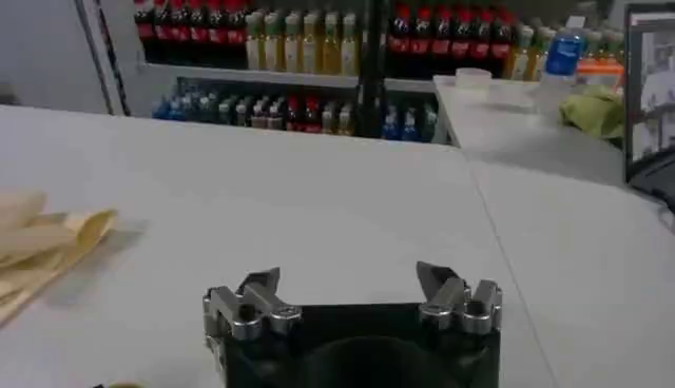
The camera sees the surface at (334, 174) at a depth of 523 mm.
In camera coordinates, the surface at (293, 234) has a depth of 398 mm.
Of the surface at (600, 228) and the surface at (66, 90), the one nearer the lens is the surface at (600, 228).
From the viewpoint of this photo, the surface at (265, 210) is 437 mm away.
The camera sees the surface at (556, 211) at a depth of 465 mm.
The distance from the camera to the surface at (504, 286) comes out to 344 mm.
